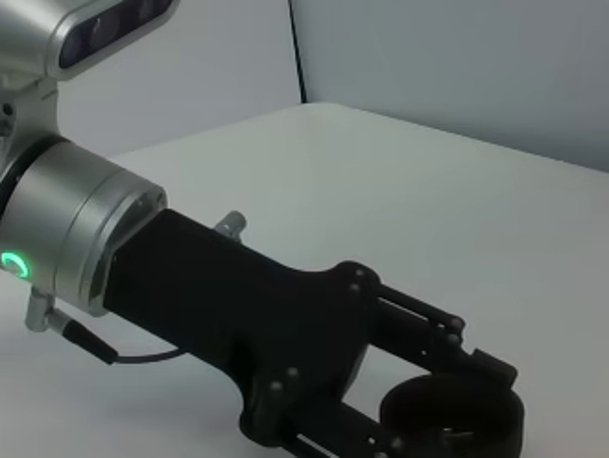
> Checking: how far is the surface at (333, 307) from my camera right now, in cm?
40.4 centimeters.
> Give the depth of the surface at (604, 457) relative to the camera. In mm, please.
Its depth is about 426 millimeters.
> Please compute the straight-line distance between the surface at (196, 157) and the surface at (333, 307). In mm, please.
Just about 498 millimeters.
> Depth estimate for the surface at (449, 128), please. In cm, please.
Roughly 87.0 centimeters.
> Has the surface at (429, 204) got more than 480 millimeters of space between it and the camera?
yes
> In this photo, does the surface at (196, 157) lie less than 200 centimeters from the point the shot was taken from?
yes
